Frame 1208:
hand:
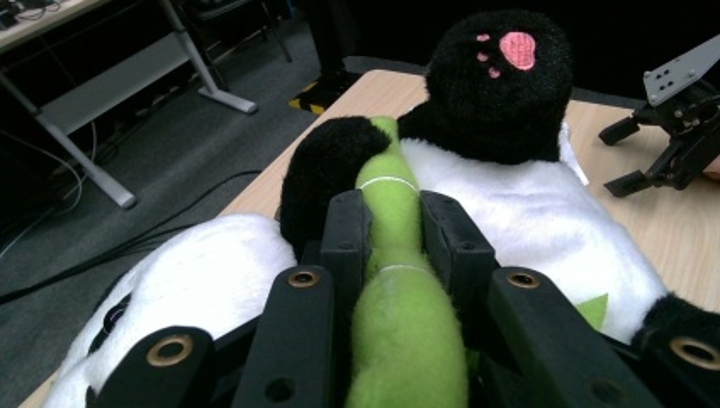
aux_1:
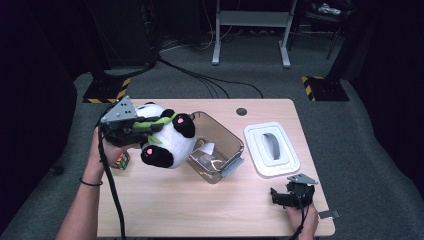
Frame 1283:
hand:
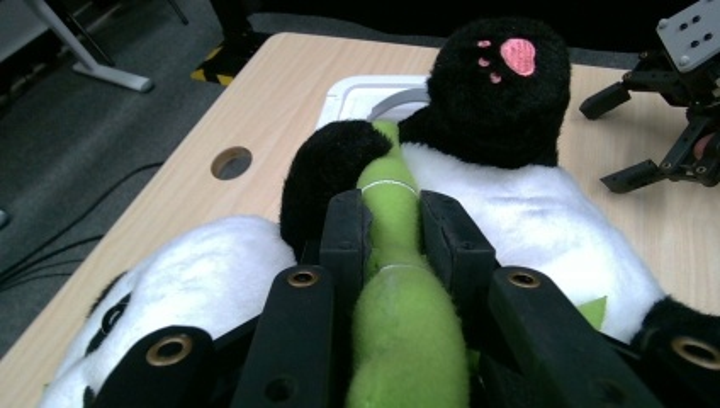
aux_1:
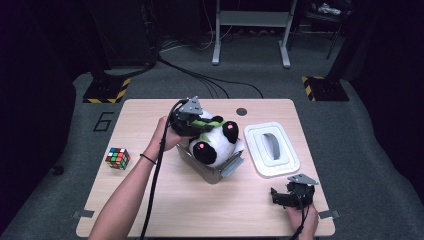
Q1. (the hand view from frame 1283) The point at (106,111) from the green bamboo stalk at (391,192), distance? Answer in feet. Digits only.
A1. 6.2

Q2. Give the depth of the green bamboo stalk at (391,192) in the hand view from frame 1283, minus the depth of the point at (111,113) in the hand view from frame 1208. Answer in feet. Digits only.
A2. -6.4

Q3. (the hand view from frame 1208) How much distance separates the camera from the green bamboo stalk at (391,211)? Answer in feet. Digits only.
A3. 0.3

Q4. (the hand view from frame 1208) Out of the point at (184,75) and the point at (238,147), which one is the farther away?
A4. point at (184,75)

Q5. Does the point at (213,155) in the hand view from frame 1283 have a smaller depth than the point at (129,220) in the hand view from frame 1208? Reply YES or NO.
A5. YES.

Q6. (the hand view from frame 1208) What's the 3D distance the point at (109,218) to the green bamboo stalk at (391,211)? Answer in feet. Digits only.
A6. 6.1

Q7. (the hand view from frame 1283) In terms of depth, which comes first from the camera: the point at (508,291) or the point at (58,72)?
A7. point at (508,291)

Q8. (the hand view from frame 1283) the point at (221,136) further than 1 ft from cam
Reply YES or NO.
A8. YES.

